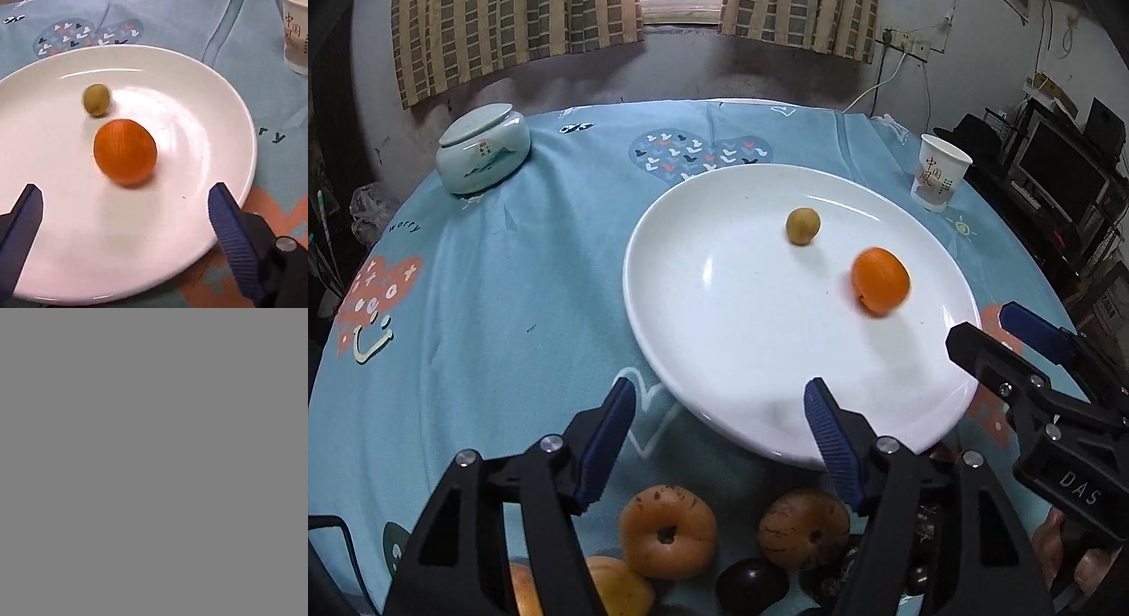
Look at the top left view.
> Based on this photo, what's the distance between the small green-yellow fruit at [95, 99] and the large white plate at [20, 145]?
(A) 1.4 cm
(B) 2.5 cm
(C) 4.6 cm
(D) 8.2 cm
(D) 8.2 cm
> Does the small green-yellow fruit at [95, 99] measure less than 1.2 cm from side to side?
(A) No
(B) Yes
(A) No
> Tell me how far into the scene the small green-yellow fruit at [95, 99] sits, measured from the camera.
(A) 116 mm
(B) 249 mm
(B) 249 mm
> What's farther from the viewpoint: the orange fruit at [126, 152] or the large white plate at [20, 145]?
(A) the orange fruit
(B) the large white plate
(B) the large white plate
